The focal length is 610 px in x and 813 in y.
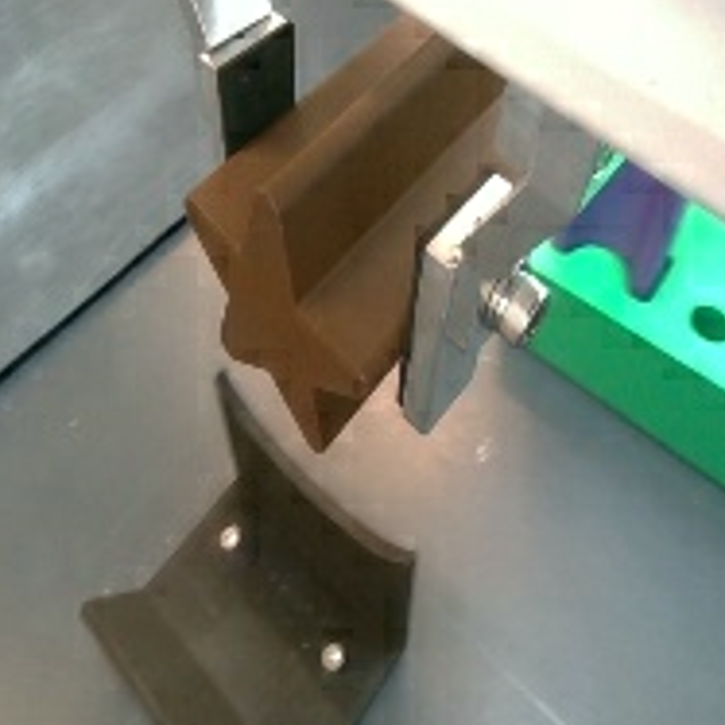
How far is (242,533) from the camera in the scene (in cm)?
32.8

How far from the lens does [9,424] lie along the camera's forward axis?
1.228ft

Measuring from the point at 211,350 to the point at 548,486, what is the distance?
0.223 meters

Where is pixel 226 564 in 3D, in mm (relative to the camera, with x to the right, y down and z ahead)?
(-73, 82, 319)

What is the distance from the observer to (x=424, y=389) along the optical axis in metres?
0.120

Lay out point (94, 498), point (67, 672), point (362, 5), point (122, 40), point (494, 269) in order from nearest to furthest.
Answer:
point (494, 269)
point (67, 672)
point (94, 498)
point (122, 40)
point (362, 5)

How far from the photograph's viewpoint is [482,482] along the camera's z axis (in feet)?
1.160

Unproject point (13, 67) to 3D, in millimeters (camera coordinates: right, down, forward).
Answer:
(-245, -156, 412)

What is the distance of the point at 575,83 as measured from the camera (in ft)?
0.222

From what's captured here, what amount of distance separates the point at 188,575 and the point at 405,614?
12.0 cm

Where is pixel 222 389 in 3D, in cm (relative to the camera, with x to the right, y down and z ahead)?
(-7.0, 1.0, 29.8)

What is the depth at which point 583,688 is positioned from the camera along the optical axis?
295 mm

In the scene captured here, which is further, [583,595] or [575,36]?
[583,595]

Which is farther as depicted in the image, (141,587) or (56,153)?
(56,153)

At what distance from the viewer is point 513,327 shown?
0.104 metres

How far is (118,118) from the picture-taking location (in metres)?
0.446

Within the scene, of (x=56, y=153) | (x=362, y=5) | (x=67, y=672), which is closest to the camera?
(x=67, y=672)

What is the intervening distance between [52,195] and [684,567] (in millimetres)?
433

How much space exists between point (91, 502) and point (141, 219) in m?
0.175

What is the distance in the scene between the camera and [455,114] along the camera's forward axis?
0.137m

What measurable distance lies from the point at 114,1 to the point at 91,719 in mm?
384

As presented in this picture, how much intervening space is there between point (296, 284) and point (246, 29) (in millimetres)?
45

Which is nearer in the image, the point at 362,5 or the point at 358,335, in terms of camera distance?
the point at 358,335
